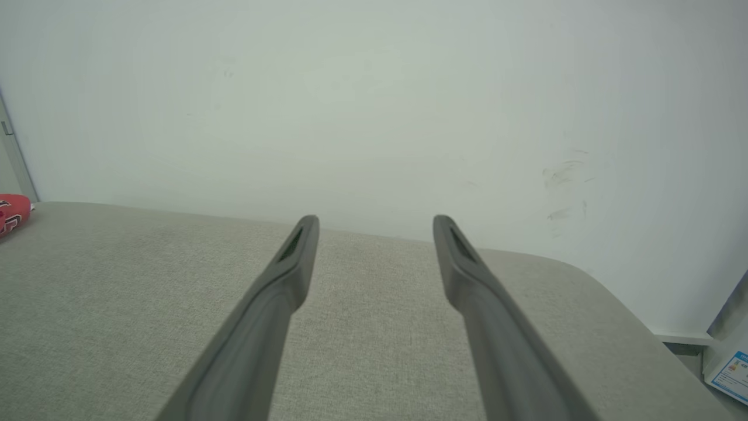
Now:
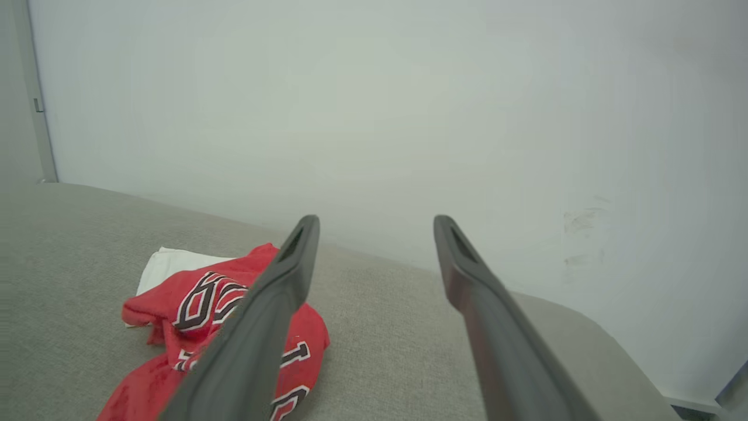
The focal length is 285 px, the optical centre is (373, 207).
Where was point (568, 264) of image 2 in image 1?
[552, 219]
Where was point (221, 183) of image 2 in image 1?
[202, 182]
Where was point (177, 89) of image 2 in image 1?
[143, 91]
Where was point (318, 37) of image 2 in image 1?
[277, 20]
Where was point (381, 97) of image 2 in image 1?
[350, 75]
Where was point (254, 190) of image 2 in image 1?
[236, 184]
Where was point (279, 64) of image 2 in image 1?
[241, 52]
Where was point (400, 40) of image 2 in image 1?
[360, 13]
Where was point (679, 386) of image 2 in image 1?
[672, 323]
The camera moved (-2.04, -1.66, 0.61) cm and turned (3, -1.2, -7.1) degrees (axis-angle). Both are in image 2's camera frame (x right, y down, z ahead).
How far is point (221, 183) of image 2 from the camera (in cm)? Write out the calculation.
In image 1: (202, 182)
Lens distortion: small
Corrected for the turn = (202, 182) rotated by (-3, 1.2, 7.1) degrees = (214, 177)
Parallax in x = 214 - 221 = -7 px, too small to triangulate
Depth ≈ 69.7 cm
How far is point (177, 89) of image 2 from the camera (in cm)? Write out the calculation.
In image 1: (143, 91)
Lens distortion: small
Corrected for the turn = (143, 91) rotated by (-3, 1.2, 7.1) degrees = (172, 84)
Parallax in x = 172 - 177 = -5 px, too small to triangulate
Depth ≈ 64.6 cm
